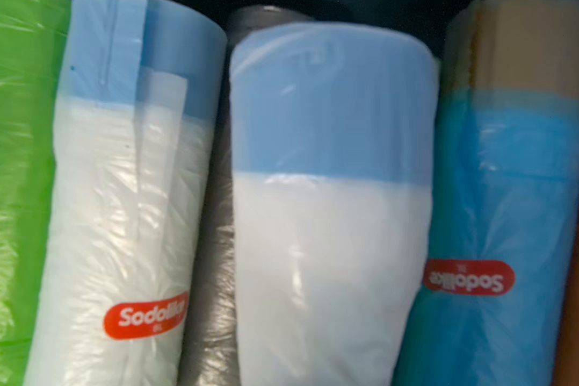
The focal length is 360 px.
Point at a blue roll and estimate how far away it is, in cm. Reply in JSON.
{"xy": [506, 205], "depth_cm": 10.1}
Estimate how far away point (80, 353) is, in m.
0.098
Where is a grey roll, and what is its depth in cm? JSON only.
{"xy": [215, 205], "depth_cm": 12.4}
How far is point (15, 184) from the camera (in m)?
0.106
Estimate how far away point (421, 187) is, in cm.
7.2
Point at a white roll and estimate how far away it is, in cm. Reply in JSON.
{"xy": [327, 238], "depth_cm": 6.8}
